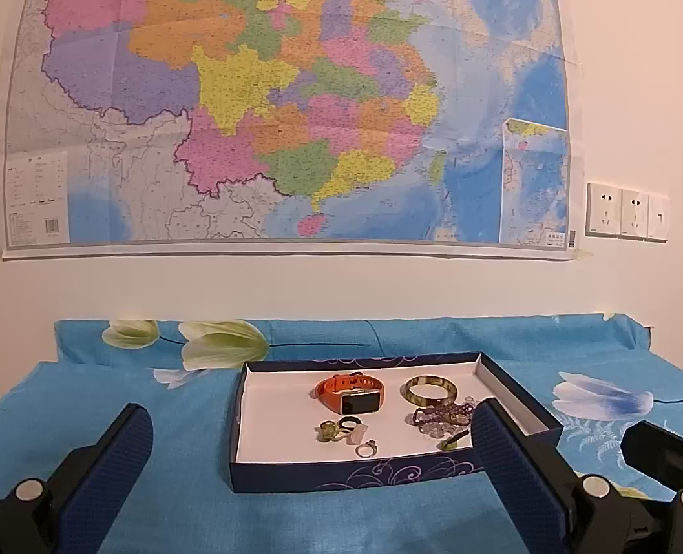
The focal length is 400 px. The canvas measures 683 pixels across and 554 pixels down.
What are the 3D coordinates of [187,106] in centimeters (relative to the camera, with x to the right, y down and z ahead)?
(-20.2, -23.1, 47.0)

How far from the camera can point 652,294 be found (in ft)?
2.061

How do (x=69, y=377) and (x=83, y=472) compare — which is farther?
(x=69, y=377)

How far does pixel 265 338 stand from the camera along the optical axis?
52.5 cm

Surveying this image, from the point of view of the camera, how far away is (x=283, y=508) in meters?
0.259

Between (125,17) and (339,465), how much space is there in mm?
626

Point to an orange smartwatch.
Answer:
[351, 392]

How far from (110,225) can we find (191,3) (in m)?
0.342

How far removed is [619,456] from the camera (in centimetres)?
29.5

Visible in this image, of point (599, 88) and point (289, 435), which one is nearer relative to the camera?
point (289, 435)

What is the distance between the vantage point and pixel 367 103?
0.495 metres

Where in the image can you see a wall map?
(287, 70)

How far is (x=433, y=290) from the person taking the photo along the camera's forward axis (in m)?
0.564

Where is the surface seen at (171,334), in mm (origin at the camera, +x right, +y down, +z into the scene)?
(-233, 79, 509)

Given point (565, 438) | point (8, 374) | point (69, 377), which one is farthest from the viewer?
point (8, 374)

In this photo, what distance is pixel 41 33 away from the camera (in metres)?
0.403

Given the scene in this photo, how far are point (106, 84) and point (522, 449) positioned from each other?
0.609 meters

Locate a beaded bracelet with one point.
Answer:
(439,418)

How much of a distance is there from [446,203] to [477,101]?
161mm

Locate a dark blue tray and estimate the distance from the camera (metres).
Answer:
(346,473), 0.278 metres

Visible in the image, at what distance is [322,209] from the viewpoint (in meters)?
0.522
